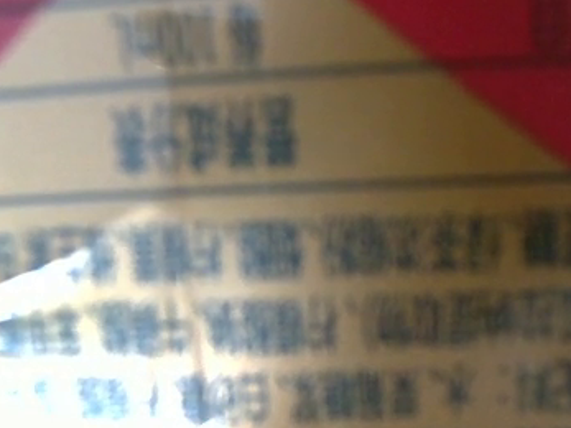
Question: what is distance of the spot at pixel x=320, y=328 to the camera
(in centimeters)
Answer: 4.5 cm

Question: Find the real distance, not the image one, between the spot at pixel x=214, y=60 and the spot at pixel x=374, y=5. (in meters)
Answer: 0.011 m

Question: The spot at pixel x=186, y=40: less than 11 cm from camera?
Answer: yes

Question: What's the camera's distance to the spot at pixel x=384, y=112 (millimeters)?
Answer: 43 mm

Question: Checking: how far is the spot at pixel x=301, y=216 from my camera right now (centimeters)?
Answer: 4.5 cm

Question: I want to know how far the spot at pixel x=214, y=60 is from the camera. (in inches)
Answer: 1.8 in

